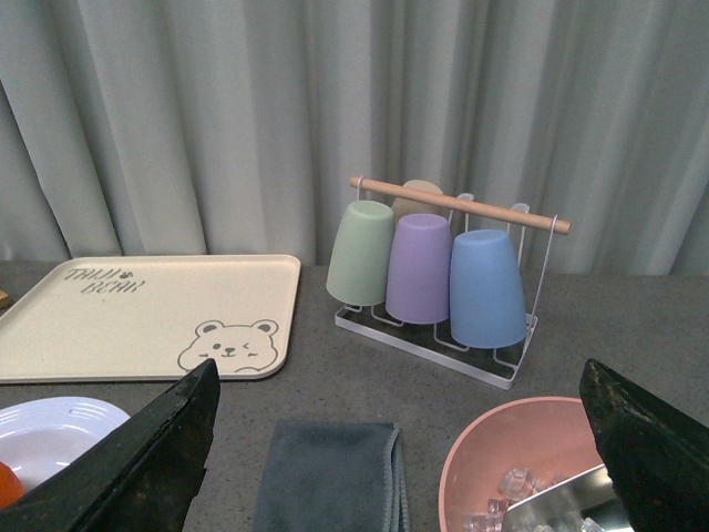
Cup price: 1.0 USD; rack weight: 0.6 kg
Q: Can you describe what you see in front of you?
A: A speckled grey surface in front of a grey curtain holds a cream tray with a bear drawing, a rack of upside-down pastel cups, a folded dark cloth, a pink bowl with clear pieces and a metal scoop in it, and a white plate with something orange on it.
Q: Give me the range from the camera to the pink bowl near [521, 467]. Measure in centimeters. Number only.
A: 34.5
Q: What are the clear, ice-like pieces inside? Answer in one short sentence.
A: The clear pieces are in the pink bowl.
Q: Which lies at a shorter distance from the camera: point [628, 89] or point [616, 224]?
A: point [628, 89]
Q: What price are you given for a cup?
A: 1.0 USD
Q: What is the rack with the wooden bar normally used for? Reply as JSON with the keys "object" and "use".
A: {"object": "rack with a wooden bar", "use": "holding cups upside down to dry or store them"}
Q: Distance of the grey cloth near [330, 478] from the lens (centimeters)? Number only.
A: 37.2
